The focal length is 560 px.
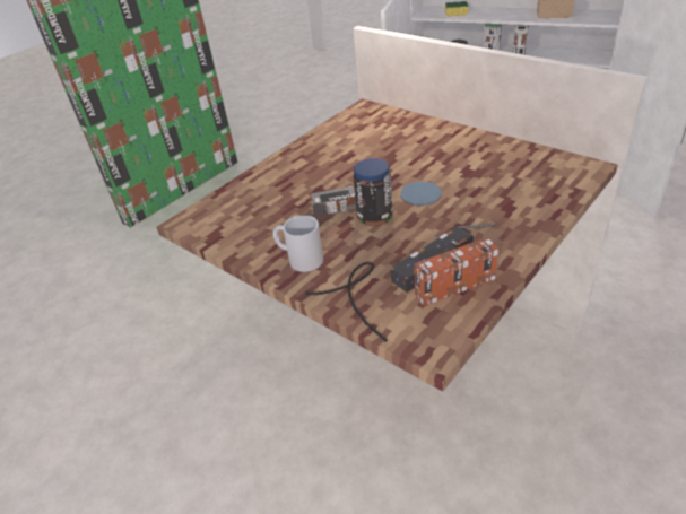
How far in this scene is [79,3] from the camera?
2031 millimetres

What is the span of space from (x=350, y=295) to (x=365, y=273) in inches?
2.75

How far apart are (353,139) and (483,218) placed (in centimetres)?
52.5

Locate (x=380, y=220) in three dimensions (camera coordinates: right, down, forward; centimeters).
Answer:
(8.7, -8.4, 130.9)

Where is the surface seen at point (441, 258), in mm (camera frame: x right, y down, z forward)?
(190, 2, 1088)

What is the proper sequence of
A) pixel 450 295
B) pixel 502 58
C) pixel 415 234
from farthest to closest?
1. pixel 502 58
2. pixel 415 234
3. pixel 450 295

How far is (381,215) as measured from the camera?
1.30 m

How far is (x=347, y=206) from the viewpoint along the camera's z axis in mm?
1374

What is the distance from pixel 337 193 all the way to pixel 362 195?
0.12m

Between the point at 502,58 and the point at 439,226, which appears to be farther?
the point at 502,58

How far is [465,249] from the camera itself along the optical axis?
1102 mm

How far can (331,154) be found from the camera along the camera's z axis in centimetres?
160.4

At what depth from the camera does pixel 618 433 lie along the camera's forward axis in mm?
1543

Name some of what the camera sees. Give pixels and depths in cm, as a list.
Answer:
- box (456, 271): 108.6 cm
- coaster (420, 193): 140.2 cm
- mug (303, 246): 117.9 cm

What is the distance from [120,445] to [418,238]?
109.4cm

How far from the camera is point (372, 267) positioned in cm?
120.2

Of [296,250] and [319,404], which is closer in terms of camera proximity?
[296,250]

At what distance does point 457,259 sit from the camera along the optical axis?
42.57 inches
